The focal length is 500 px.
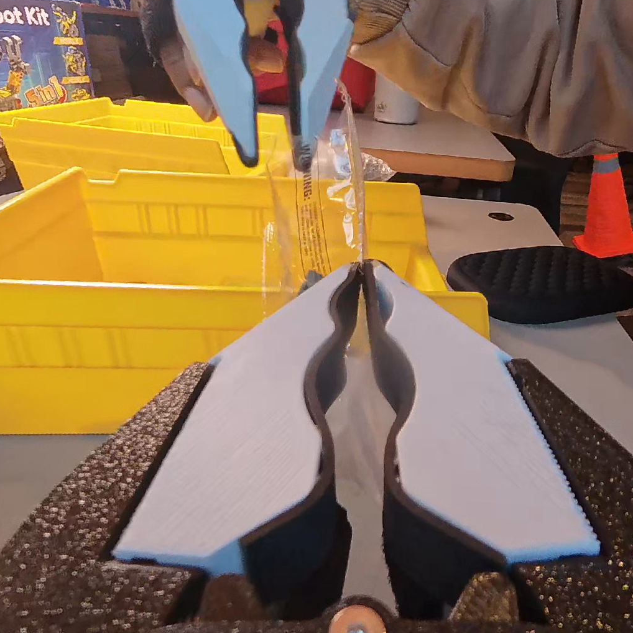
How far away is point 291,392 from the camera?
0.297 ft

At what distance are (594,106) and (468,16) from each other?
136mm

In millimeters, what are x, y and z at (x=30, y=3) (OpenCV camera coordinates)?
(-338, -381, 659)

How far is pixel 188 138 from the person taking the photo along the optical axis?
55.0 centimetres

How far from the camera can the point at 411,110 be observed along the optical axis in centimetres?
99.3

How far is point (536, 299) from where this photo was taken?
0.417 metres

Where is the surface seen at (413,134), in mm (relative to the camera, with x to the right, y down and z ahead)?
(186, -329, 891)

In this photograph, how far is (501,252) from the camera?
1.673 feet

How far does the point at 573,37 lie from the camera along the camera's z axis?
37.3cm

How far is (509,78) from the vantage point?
0.382 metres

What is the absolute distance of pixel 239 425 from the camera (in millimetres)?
85

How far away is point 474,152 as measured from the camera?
0.771 meters

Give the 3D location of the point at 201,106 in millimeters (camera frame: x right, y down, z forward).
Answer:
(-48, -94, 233)
